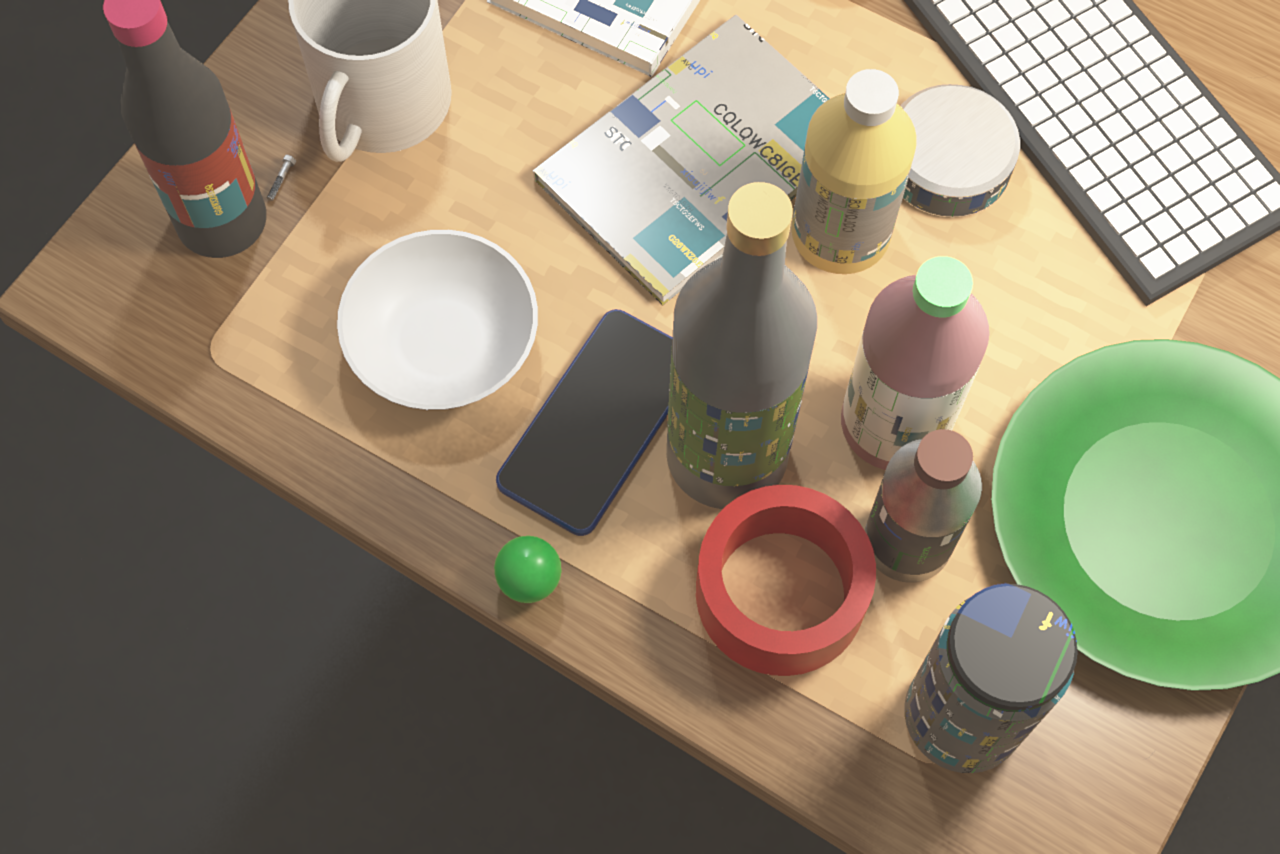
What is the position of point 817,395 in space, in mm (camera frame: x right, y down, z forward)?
(112, -20, 1133)

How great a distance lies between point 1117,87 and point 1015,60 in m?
0.07

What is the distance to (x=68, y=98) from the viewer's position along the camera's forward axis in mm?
2285

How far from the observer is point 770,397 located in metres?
0.95

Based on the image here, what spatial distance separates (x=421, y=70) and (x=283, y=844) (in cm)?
106.1

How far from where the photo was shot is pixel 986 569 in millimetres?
1090

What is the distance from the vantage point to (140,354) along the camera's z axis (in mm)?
1143

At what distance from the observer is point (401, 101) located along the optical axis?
115.2 cm

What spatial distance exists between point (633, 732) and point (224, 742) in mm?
447

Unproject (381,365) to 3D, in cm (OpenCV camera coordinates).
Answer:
(-16.2, -3.9, 112.8)

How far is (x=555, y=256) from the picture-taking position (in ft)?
3.84

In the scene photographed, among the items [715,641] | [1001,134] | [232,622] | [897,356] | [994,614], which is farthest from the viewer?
[232,622]

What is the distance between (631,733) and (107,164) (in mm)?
972

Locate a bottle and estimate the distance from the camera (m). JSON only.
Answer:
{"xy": [914, 360], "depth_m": 0.985}

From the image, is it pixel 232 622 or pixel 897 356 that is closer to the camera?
pixel 897 356

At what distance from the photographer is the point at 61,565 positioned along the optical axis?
204.4 centimetres

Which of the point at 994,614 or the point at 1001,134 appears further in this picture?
the point at 1001,134

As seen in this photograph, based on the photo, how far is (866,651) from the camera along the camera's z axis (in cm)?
106.9
